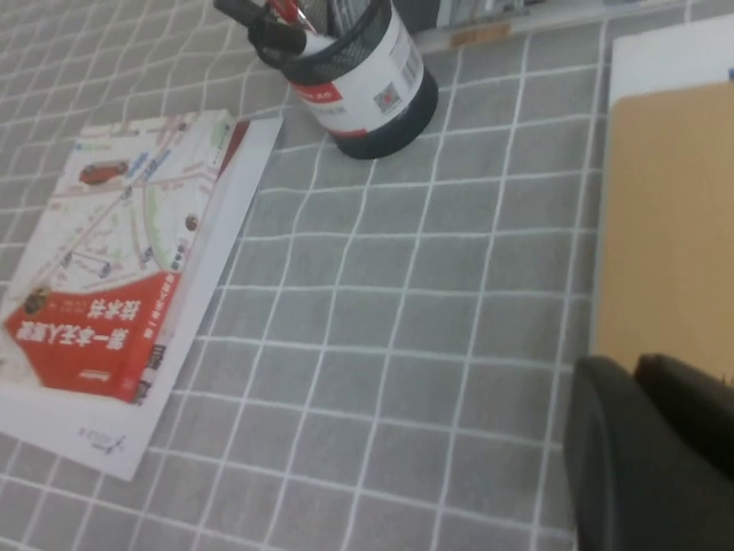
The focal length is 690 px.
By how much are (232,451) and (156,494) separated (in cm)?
5.8

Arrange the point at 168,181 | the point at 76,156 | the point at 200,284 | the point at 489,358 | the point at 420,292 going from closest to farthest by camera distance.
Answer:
the point at 489,358
the point at 420,292
the point at 200,284
the point at 168,181
the point at 76,156

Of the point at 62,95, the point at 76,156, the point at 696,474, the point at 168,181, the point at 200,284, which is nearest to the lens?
the point at 696,474

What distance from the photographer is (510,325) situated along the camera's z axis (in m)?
0.378

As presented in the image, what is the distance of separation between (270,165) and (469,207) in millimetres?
179

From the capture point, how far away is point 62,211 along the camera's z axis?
0.611 m

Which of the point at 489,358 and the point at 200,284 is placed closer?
the point at 489,358

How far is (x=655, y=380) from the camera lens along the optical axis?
103mm

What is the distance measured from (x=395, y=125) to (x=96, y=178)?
0.290 m

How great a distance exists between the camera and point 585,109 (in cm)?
42.2

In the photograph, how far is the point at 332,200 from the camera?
48.6 cm

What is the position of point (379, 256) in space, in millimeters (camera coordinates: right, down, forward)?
(14, -17, 443)

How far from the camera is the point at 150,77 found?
2.185 feet

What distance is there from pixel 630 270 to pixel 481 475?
0.124 metres

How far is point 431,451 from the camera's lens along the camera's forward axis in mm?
365

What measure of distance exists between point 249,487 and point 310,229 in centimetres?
17.7

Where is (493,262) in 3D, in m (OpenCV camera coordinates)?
(0.079, -0.012, 0.401)

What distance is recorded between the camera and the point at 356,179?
485 millimetres

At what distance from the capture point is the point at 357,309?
43.1 centimetres

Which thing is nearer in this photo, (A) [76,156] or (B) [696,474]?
(B) [696,474]

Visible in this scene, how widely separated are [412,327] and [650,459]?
1.068 ft

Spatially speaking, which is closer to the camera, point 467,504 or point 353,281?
point 467,504

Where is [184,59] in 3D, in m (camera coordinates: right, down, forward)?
(-0.163, -0.210, 0.653)
